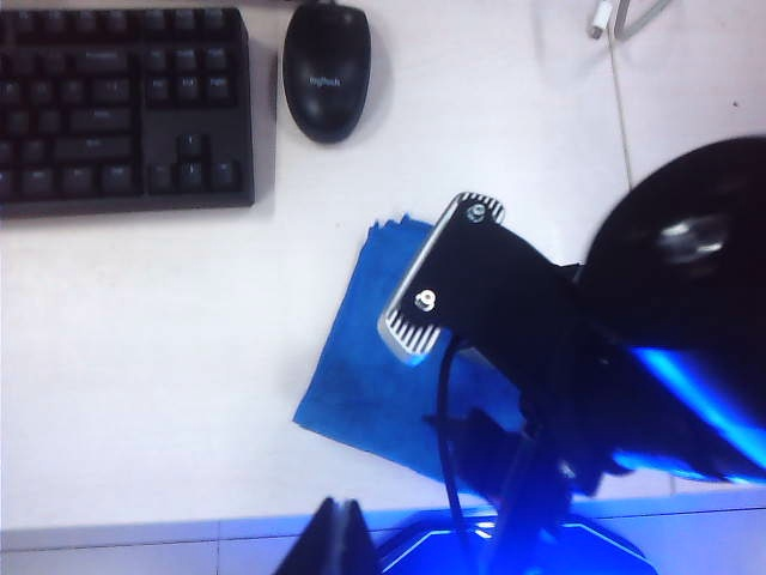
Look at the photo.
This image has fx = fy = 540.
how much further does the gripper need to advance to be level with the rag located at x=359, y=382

21.9 cm

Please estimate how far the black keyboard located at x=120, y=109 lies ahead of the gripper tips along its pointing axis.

30.1 cm

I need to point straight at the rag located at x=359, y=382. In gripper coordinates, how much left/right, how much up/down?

left: 1.5 cm, down: 14.9 cm

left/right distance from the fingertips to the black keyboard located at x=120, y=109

left: 17.1 cm

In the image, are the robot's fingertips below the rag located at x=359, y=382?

yes

